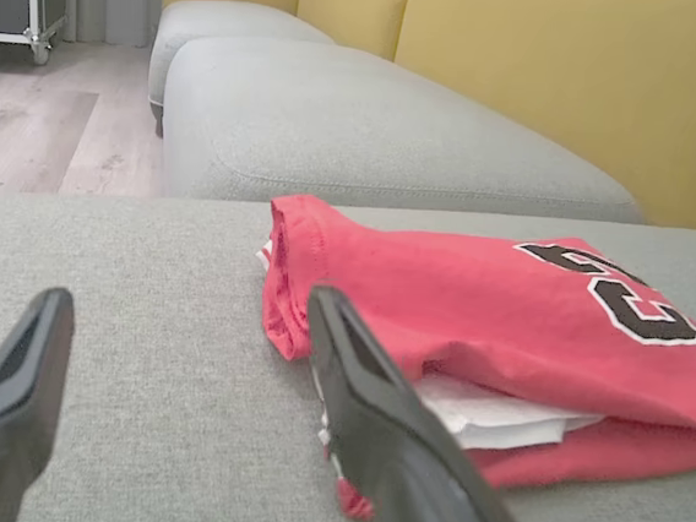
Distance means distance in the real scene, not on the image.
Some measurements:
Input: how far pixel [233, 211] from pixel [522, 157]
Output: 490 millimetres
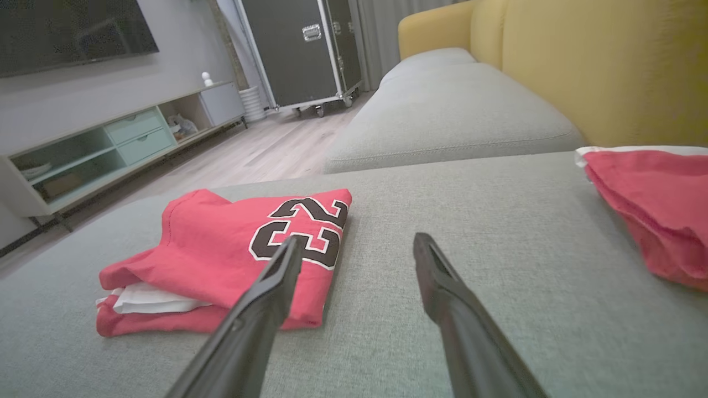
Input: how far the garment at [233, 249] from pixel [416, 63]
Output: 1883 millimetres
